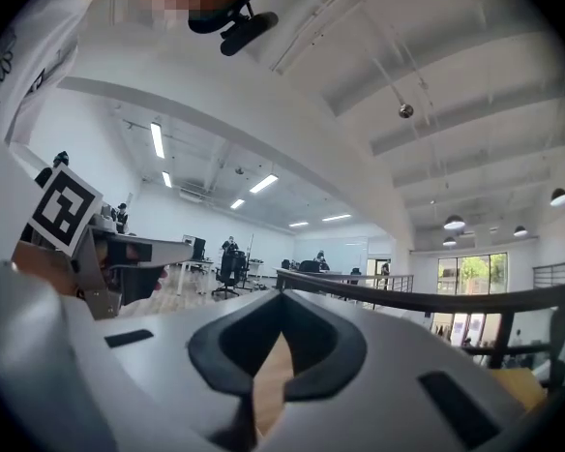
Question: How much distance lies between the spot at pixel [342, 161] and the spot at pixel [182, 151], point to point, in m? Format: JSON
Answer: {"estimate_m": 3.88}

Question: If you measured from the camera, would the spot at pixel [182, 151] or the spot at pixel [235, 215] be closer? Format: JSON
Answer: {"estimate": "spot at pixel [182, 151]"}

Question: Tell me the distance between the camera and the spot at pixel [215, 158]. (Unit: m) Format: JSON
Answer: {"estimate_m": 3.39}

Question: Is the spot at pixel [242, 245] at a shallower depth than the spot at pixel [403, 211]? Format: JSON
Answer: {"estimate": false}

